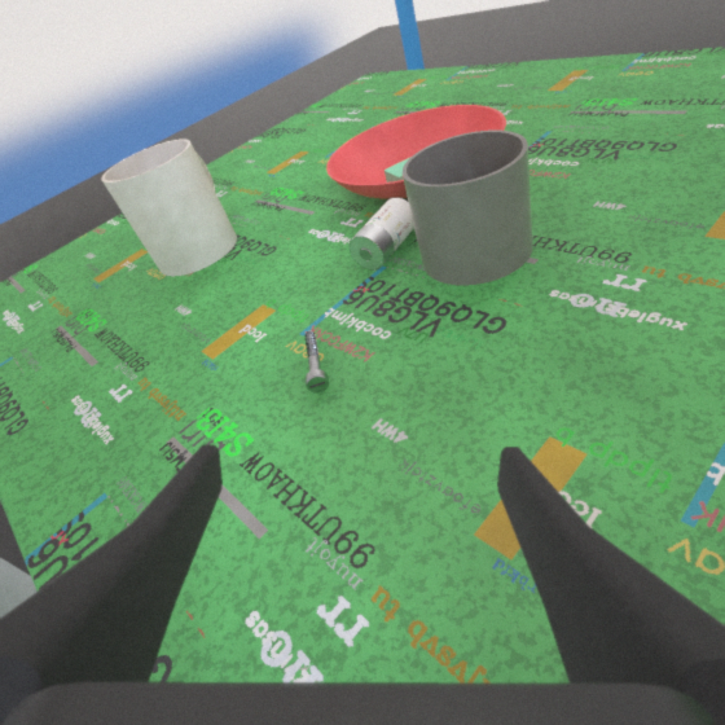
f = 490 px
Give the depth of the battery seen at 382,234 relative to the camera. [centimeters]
39.2
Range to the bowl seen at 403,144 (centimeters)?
56.1
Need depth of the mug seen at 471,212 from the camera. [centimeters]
31.9
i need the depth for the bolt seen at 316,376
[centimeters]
30.9
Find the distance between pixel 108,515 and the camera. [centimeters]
29.1
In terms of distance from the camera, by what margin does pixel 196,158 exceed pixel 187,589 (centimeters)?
23.1
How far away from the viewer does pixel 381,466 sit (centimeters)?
26.3
